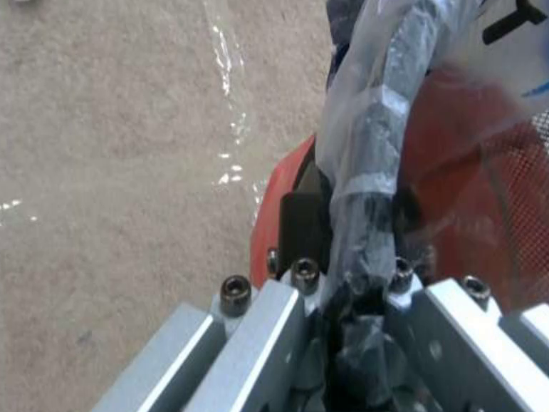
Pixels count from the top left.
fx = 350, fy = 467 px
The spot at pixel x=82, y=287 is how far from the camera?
roughly 0.392 metres
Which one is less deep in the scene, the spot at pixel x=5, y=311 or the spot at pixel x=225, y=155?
the spot at pixel x=5, y=311
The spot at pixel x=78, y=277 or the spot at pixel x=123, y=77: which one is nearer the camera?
the spot at pixel x=78, y=277
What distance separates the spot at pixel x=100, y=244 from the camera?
roughly 0.410 metres
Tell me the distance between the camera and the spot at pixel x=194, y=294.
roughly 0.431 metres
